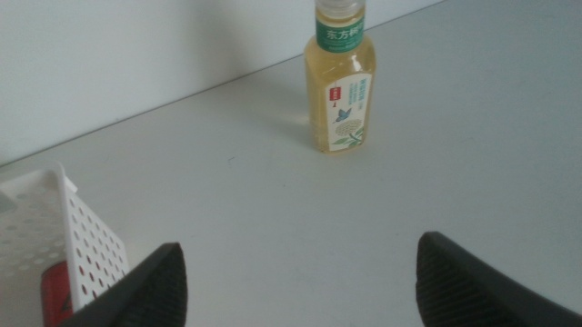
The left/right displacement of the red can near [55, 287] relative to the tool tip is 22.0 centimetres left.
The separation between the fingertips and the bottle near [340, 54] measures 26.4 centimetres.
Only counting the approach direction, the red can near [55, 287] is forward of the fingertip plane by 21.4 centimetres.
